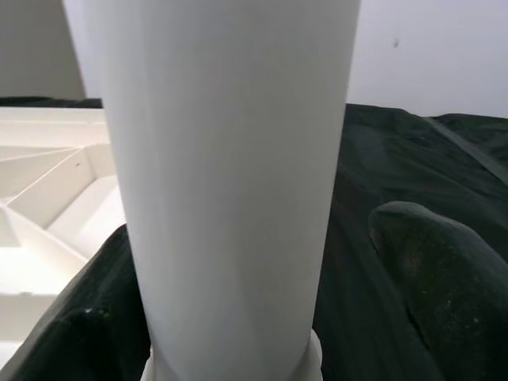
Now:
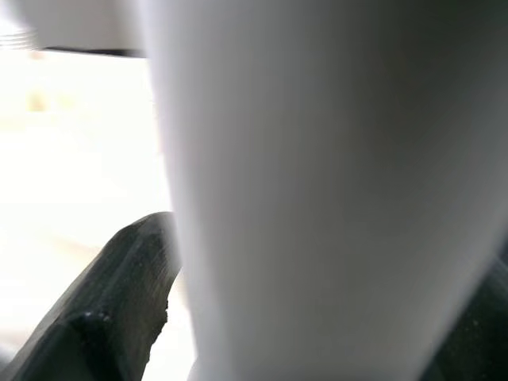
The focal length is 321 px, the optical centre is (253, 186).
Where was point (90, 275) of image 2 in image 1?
on the gripper
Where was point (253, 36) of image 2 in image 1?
out of view
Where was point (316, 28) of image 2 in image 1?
out of view
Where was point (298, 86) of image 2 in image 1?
out of view
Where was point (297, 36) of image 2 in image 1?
out of view
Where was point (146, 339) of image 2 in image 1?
on the gripper
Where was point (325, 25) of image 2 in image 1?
out of view
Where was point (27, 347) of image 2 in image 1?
on the gripper
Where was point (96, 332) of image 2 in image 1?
on the gripper
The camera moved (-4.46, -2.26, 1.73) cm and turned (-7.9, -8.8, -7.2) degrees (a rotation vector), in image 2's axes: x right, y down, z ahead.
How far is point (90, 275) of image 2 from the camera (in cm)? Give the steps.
Same point in image 1: it moves with the camera, so can't triangulate
Depth by eye ≈ 6.2 cm
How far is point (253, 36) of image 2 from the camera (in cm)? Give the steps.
Same point in image 1: out of view, so can't triangulate
Depth by eye ≈ 5.0 cm
